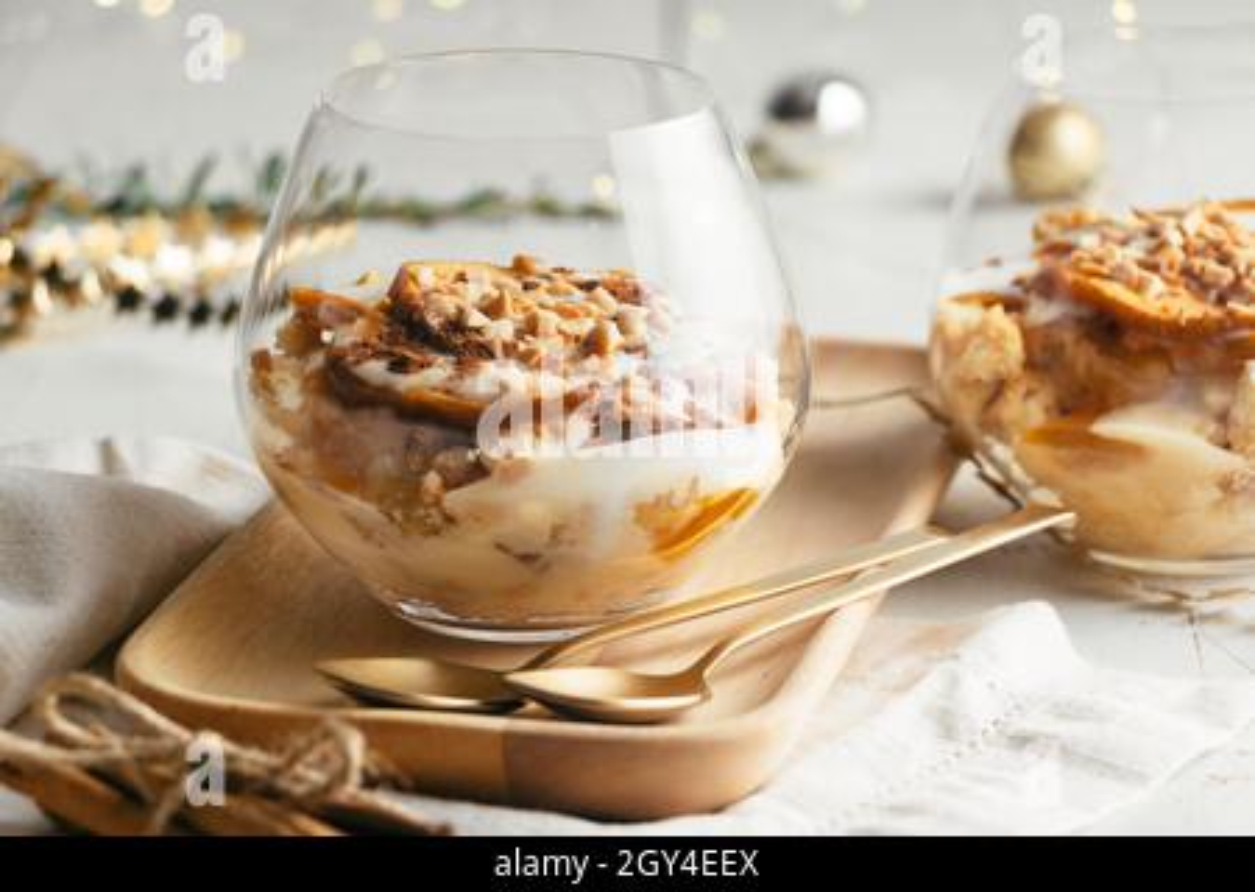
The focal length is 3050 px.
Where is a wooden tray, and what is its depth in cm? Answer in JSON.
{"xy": [536, 754], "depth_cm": 51.3}
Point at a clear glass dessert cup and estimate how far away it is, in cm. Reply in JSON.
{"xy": [522, 335], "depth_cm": 53.5}
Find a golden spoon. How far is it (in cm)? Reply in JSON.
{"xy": [506, 698], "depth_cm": 53.0}
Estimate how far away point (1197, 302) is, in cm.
59.2
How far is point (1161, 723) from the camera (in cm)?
54.4
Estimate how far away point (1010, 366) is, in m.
0.610
